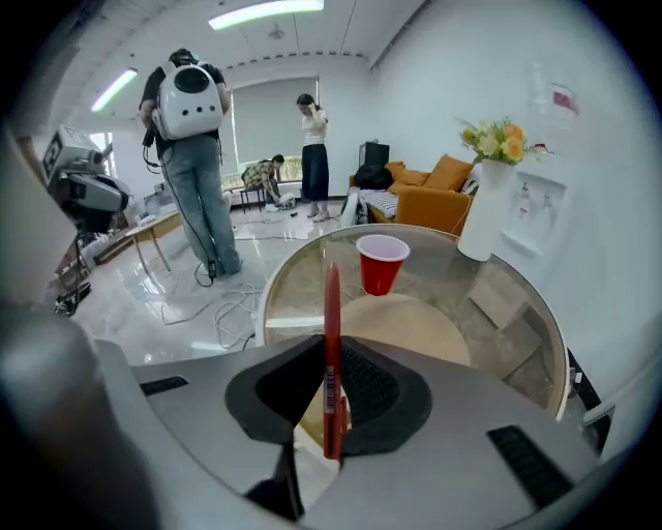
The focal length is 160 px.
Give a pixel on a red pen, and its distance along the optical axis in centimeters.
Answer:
[332,352], 9.9 centimeters

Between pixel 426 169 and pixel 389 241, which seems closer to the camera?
pixel 389 241

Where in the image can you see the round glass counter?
(516, 341)

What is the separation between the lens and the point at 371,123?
2309 millimetres

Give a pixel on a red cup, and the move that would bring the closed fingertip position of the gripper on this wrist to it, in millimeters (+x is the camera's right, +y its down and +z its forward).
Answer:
(382, 263), offset (68, -47, 87)

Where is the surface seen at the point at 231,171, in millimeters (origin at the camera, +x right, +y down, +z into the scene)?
(-2158, -1838, 2701)

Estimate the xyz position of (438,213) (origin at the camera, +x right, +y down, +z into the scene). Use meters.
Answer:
(0.659, -0.284, 0.867)

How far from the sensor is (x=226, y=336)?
1.991 feet

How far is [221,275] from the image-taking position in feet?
3.317

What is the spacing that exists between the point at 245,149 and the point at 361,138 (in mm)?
2293

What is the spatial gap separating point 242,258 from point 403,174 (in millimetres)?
1832

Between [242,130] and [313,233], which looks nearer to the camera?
[313,233]

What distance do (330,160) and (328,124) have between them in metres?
0.688

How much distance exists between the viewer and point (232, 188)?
2888mm

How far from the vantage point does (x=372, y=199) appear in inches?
53.49

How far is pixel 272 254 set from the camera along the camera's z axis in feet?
4.174

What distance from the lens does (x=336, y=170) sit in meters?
2.798

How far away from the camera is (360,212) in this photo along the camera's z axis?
1355 millimetres

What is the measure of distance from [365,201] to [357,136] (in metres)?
2.063

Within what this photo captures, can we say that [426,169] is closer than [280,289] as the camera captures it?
No
